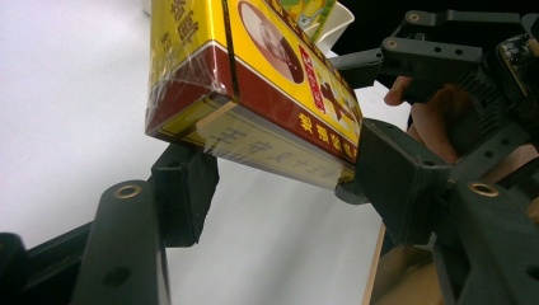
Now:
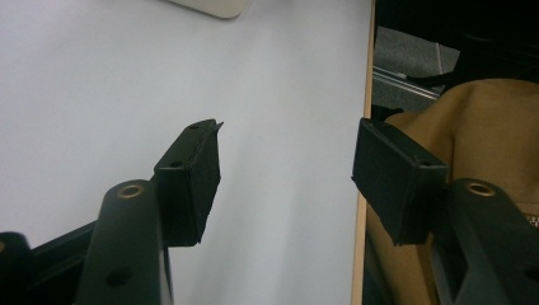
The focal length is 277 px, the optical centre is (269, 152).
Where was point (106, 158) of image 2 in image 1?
[89, 198]
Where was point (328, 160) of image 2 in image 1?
[328, 283]
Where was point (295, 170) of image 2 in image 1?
[289, 284]
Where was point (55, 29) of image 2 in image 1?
[107, 56]
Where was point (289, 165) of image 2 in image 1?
[283, 275]
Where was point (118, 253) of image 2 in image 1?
on the gripper
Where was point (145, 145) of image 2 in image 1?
hidden
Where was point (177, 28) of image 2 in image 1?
hidden
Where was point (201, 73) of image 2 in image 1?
hidden
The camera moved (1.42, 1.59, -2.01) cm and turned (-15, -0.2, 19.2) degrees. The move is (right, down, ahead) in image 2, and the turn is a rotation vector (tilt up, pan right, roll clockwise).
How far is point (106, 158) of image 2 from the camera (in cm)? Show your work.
Same point in image 1: (89, 198)
Lens distortion: small
Without the rotation = (89, 198) rotated by (15, 0.2, -19.2) degrees = (109, 181)
Disparity in y = 181 - 158 = 23 px
Pixels from centre = 181 - 152 = 29 px
Depth = (focal length * move down - pixels from centre * move ahead) / disparity = (277 * 1.59 - 29 * (-2.01)) / 23 = (440.43 - (-58.29)) / 23 = 498.72 / 23 = 21.7 cm
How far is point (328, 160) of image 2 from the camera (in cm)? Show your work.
Same point in image 1: (328, 283)
Lens distortion: small
Without the rotation = (328, 283) rotated by (15, 0.2, -19.2) degrees = (350, 180)
Disparity in x = 350 - 328 = 22 px
Pixels from centre = 350 - 269 = 81 px
Depth = (focal length * move right - pixels from centre * move ahead) / disparity = (277 * 1.42 - 81 * (-2.01)) / 22 = (393.34 - (-162.81)) / 22 = 556.15 / 22 = 25.3 cm
